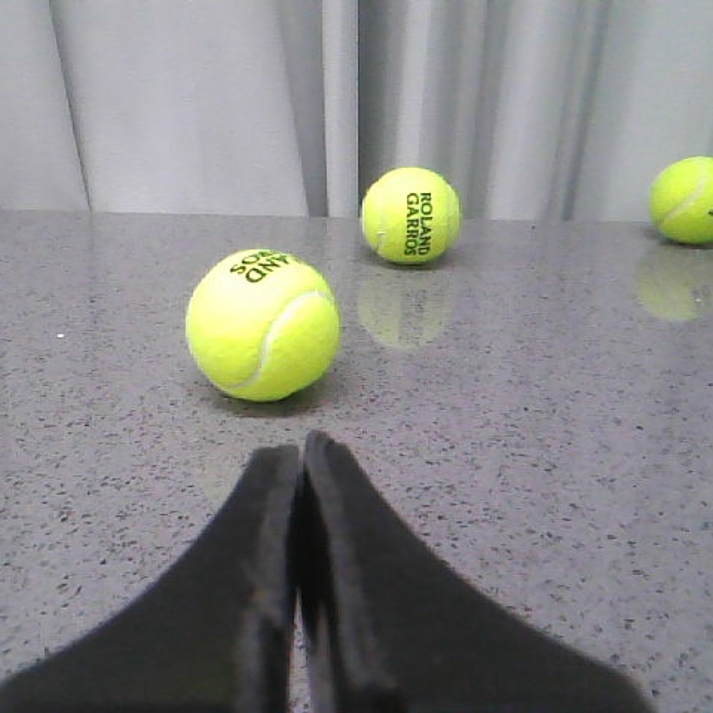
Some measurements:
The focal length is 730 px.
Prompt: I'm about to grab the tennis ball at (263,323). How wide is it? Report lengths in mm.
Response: Approx. 65 mm

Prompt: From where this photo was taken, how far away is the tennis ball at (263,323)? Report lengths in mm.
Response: Approx. 295 mm

